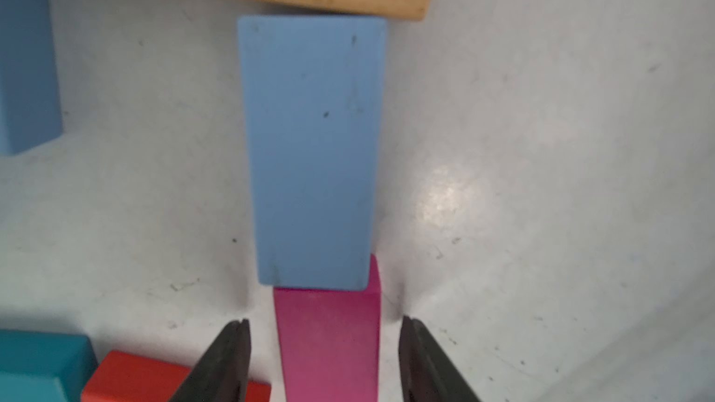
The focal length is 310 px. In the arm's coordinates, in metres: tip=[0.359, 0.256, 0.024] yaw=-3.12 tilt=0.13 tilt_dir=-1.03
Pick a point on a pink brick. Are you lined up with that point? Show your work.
Pink brick: at (328, 364)
Spot straight below the gripper: (329, 338)
Gap right in the image: about 0.001 m
Gap up in the image: about 0.002 m
Image right, in the arm's axes = (cos(yaw), sin(yaw)) = (cos(-3.12), sin(-3.12)) = (-1.000, -0.022)
Image up, in the arm's axes = (-sin(yaw), cos(yaw)) = (0.022, -1.000)
Move = gap right * image right + gap up * image up = 0.001 * (-1.000, -0.022) + 0.002 * (0.022, -1.000) = (-0.001, -0.002) m
New position = tip + move = (0.359, 0.256) + (-0.001, -0.002) = (0.358, 0.254) m
Length of the move = sqrt((-0.001)^2 + (-0.002)^2) = 0.002 m
Lined up (within 0.02 m)? 0.002 < 0.02, so yes
